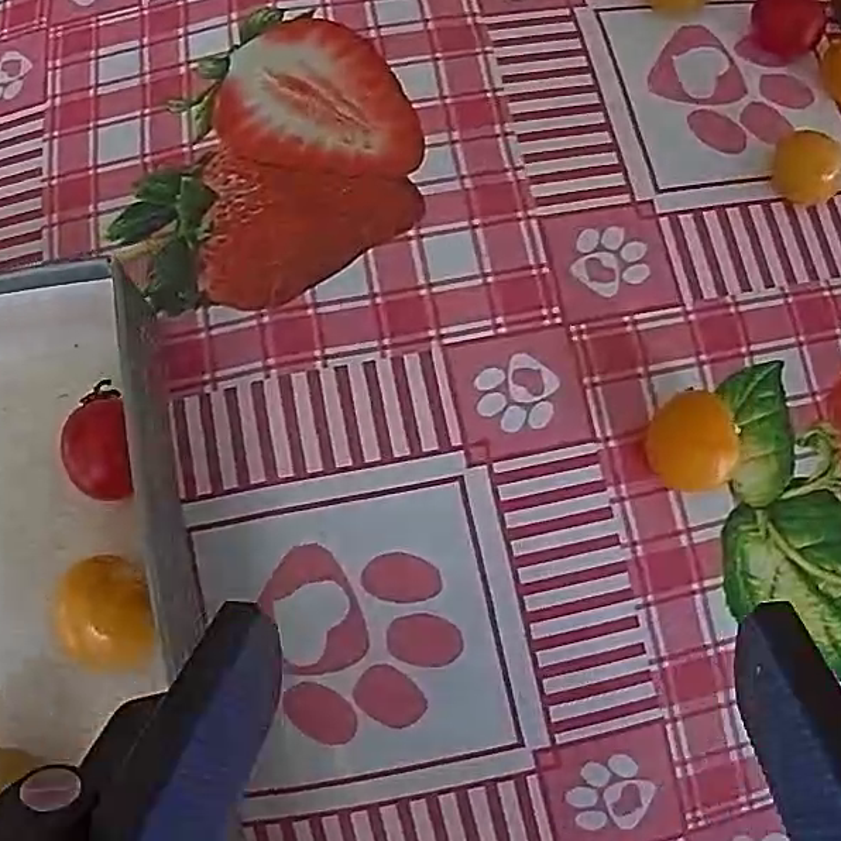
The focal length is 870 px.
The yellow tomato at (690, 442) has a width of 2.1 cm.
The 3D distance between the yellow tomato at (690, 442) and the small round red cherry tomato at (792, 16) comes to 12.6 cm.
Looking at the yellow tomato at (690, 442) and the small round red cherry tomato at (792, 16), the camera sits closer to the yellow tomato.
